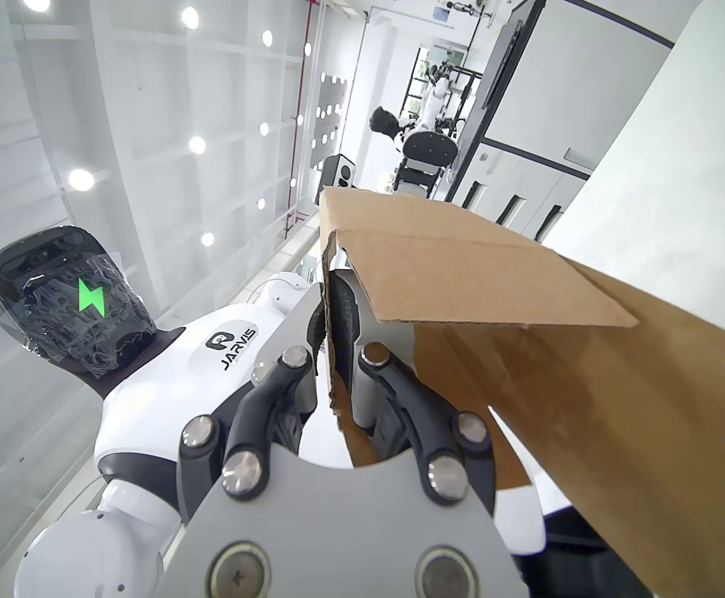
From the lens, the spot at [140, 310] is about 42.0 centimetres away.
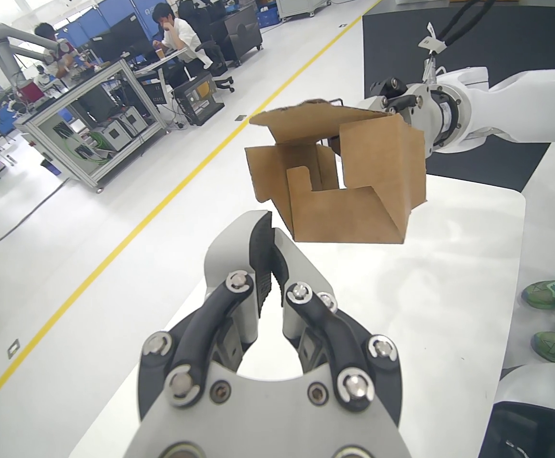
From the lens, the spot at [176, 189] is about 208.4 centimetres away.
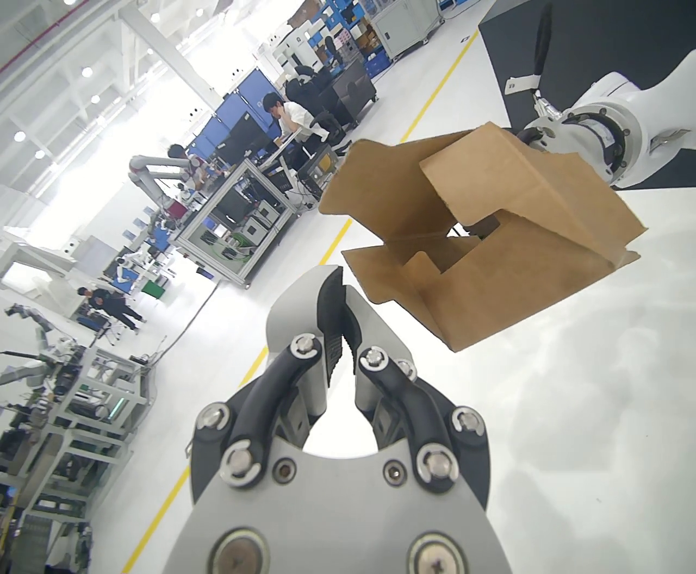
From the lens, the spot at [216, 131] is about 693.9 centimetres away.
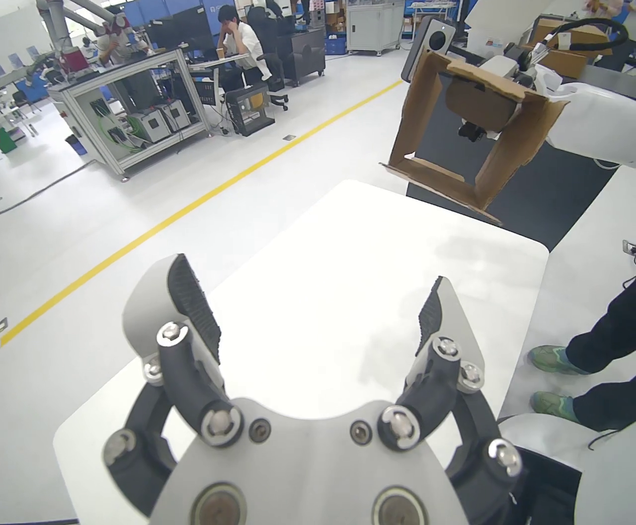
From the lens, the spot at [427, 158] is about 113.1 centimetres away.
